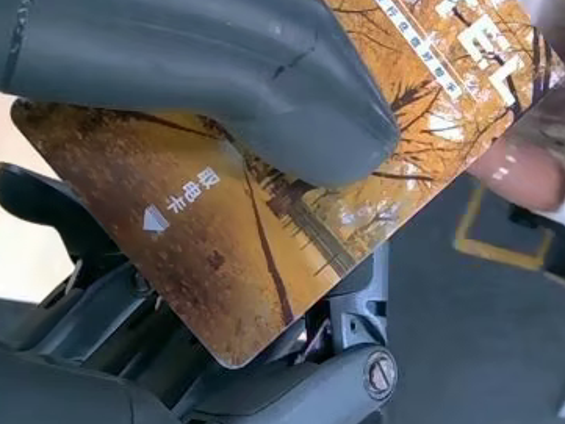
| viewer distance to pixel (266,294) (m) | 0.122 |
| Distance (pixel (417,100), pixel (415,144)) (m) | 0.008 |
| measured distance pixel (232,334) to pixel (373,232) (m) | 0.032 |
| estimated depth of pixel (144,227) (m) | 0.123 |
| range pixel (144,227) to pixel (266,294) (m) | 0.025 |
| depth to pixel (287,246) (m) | 0.122 |
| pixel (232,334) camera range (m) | 0.122 |
